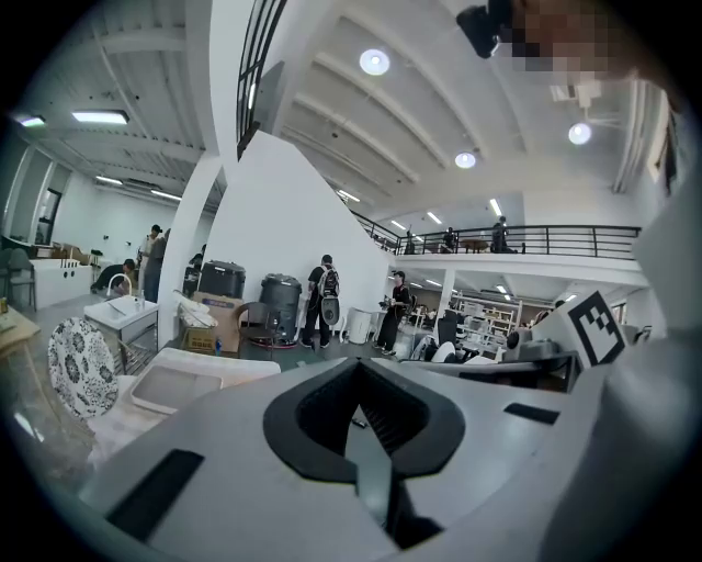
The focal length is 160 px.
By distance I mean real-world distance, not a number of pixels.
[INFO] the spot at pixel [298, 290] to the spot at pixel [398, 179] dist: 6.3 m
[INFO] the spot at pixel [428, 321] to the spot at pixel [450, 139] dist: 8.0 m
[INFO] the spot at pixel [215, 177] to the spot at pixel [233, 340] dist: 2.0 m
